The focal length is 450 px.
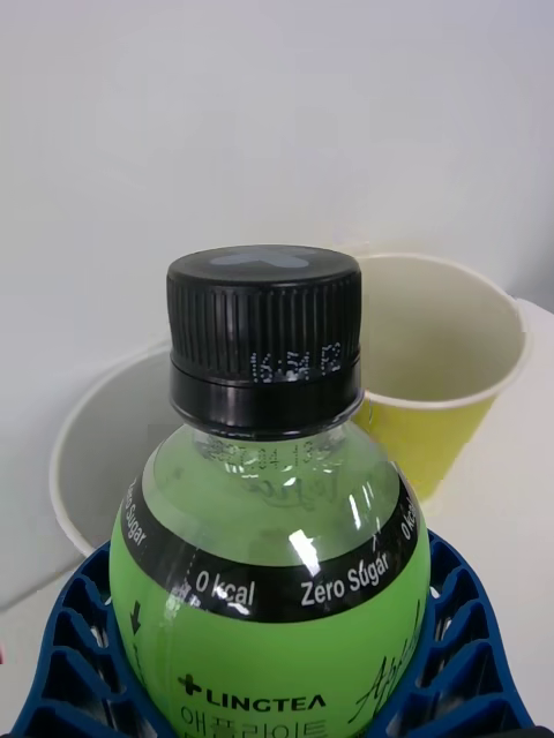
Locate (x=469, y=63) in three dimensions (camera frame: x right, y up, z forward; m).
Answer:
(0.178, 0.283, 0.412)

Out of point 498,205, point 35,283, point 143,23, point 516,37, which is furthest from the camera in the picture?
point 498,205

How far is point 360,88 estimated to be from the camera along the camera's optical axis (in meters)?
0.369

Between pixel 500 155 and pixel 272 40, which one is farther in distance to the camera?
pixel 500 155

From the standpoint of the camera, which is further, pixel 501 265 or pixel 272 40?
pixel 501 265

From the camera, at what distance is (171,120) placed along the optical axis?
11.83 inches

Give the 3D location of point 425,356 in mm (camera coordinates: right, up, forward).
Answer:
(174, 17, 527)

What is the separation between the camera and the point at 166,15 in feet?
0.874

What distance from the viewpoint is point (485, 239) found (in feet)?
1.987

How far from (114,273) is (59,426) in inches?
5.51

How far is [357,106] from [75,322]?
0.289 metres

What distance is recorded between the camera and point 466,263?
61.6 centimetres

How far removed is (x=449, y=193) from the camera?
506 millimetres

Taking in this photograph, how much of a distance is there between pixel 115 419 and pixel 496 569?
0.416m

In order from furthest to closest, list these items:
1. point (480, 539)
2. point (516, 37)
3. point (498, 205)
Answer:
1. point (498, 205)
2. point (480, 539)
3. point (516, 37)

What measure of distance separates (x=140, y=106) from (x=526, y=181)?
0.505 m

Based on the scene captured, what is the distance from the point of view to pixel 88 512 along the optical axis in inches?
13.22

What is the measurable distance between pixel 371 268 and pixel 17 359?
347 millimetres

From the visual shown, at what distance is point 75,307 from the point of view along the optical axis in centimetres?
33.4

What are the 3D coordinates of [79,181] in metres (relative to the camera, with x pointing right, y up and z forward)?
(-0.126, 0.122, 0.288)

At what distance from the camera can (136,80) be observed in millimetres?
275

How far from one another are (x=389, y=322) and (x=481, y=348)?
10.9cm
